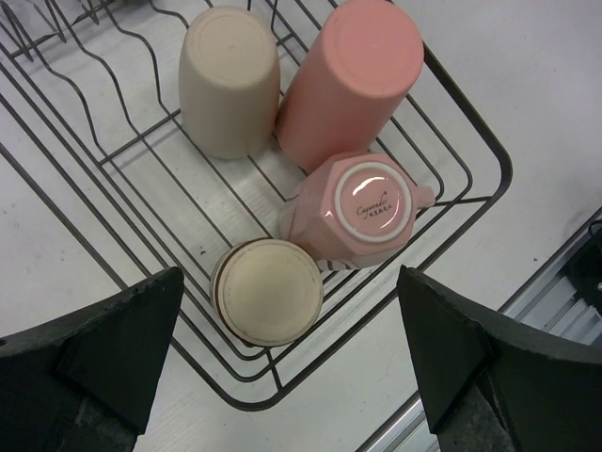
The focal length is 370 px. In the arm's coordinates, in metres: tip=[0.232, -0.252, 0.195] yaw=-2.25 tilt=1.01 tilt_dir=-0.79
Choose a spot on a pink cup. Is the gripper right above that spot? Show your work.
Pink cup: at (350, 217)
Where the gripper would land: (269, 289)
Error right in the image ≈ 0.044 m
Error up in the image ≈ 0.041 m
Image right, in the arm's axes = (cos(yaw), sin(yaw)) = (cos(-2.25), sin(-2.25)) = (-0.628, -0.778)
Image up, in the arm's axes = (-sin(yaw), cos(yaw)) = (0.778, -0.628)
Move = error right · image right + error up · image up = 0.044 · (-0.628, -0.778) + 0.041 · (0.778, -0.628) = (0.004, -0.060) m
Target = tip + move = (0.232, -0.252) + (0.004, -0.060) = (0.236, -0.312) m
Distance to move = √(0.004² + (-0.060)²) = 0.060 m
Lined up (within 0.02 m)? 0.060 ≥ 0.02, so no
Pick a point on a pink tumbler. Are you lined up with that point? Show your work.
Pink tumbler: at (362, 63)
Where the gripper would land: (269, 289)
Error right in the image ≈ 0.044 m
Error up in the image ≈ 0.121 m
Image right, in the arm's axes = (cos(yaw), sin(yaw)) = (cos(-2.25), sin(-2.25)) = (-0.628, -0.778)
Image up, in the arm's axes = (-sin(yaw), cos(yaw)) = (0.778, -0.628)
Move = error right · image right + error up · image up = 0.044 · (-0.628, -0.778) + 0.121 · (0.778, -0.628) = (0.067, -0.110) m
Target = tip + move = (0.232, -0.252) + (0.067, -0.110) = (0.299, -0.362) m
Distance to move = √(0.067² + (-0.110)²) = 0.129 m
Lined up (within 0.02 m)? 0.129 ≥ 0.02, so no
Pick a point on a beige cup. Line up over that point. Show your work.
Beige cup: at (229, 58)
Where the gripper would land: (269, 289)
Error right in the image ≈ -0.028 m
Error up in the image ≈ 0.130 m
Image right, in the arm's axes = (cos(yaw), sin(yaw)) = (cos(-2.25), sin(-2.25)) = (-0.628, -0.778)
Image up, in the arm's axes = (-sin(yaw), cos(yaw)) = (0.778, -0.628)
Move = error right · image right + error up · image up = -0.028 · (-0.628, -0.778) + 0.130 · (0.778, -0.628) = (0.119, -0.060) m
Target = tip + move = (0.232, -0.252) + (0.119, -0.060) = (0.351, -0.312) m
Distance to move = √(0.119² + (-0.060)²) = 0.133 m
Lined up already (within 0.02 m)? 0.133 ≥ 0.02, so no
